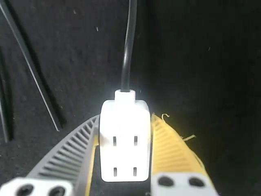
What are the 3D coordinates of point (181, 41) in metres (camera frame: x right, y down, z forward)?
(0.041, -0.040, 0.138)

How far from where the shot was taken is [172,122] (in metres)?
0.161

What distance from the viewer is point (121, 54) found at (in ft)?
0.462

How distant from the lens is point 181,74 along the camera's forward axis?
0.481 ft

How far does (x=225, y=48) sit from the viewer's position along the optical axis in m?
0.140

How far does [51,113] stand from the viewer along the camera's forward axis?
0.156 m

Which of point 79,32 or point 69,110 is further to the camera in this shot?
point 69,110

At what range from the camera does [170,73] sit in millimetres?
146

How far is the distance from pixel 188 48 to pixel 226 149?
0.329 feet

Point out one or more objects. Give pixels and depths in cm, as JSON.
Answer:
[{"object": "white socket", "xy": [124, 139], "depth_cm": 11.6}, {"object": "black cloth", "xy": [203, 61], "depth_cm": 14.3}]

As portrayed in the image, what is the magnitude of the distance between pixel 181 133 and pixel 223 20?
0.310 feet

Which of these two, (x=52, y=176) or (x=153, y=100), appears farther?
(x=153, y=100)

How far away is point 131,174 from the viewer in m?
0.126

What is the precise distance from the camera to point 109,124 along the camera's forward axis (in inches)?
4.48

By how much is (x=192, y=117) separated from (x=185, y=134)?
0.055 ft

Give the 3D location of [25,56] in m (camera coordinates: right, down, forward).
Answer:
(-0.075, -0.029, 0.139)

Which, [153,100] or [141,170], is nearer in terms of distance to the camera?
[141,170]

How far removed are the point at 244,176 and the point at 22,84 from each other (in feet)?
0.719
